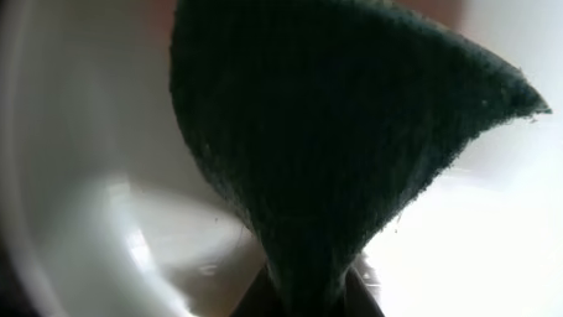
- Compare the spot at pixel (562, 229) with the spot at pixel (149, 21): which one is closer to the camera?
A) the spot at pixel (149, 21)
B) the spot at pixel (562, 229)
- A)
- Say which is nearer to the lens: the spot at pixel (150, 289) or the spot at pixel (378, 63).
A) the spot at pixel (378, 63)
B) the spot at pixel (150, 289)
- A)
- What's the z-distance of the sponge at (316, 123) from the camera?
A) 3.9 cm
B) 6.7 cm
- B)
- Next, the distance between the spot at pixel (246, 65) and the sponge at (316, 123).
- 1.5 cm
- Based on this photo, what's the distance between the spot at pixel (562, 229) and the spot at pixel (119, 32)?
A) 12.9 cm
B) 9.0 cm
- A)
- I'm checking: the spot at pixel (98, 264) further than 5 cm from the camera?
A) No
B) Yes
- B)
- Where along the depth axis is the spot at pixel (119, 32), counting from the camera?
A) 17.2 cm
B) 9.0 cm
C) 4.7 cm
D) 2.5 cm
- B)
